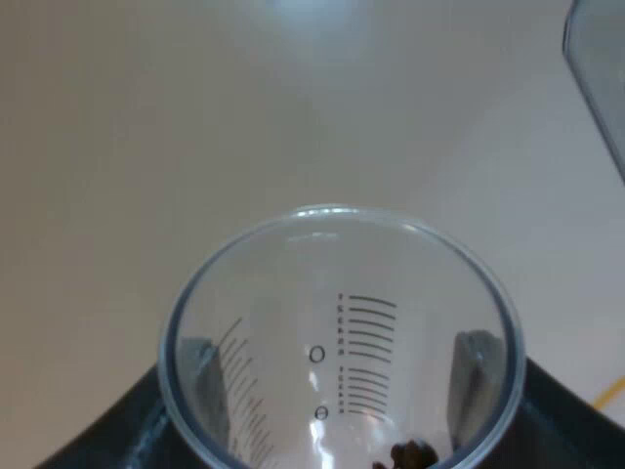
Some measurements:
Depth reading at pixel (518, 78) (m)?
0.721 metres
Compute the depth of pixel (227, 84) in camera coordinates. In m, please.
0.629 metres
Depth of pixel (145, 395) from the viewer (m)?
0.093 metres
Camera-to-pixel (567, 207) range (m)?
0.755 metres
